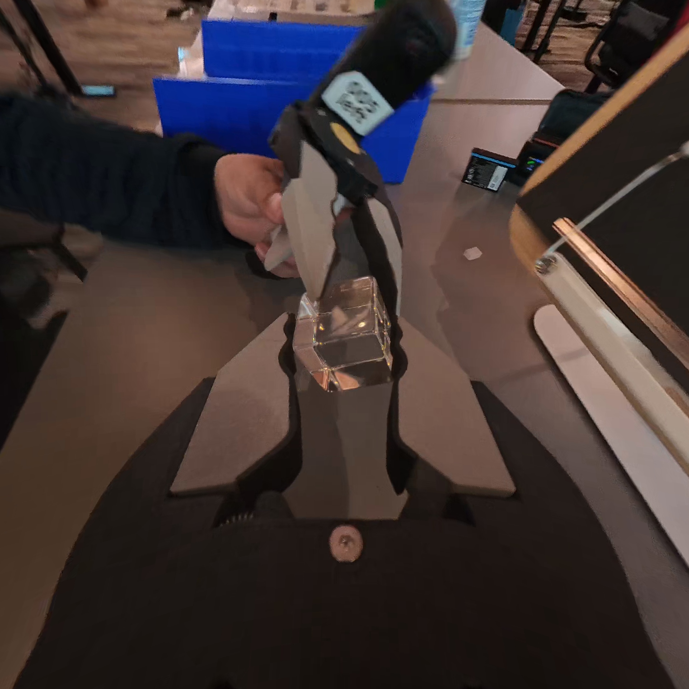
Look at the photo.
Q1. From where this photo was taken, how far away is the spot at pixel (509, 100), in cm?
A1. 54.5 centimetres

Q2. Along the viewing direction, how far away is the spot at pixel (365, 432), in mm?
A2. 213 millimetres

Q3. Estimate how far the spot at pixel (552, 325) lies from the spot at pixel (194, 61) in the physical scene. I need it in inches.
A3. 30.7 inches

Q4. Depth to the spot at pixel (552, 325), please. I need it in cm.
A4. 26.7 centimetres

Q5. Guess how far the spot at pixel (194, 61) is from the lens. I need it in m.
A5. 0.565 metres

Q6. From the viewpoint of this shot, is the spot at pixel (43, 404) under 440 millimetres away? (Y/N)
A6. Y

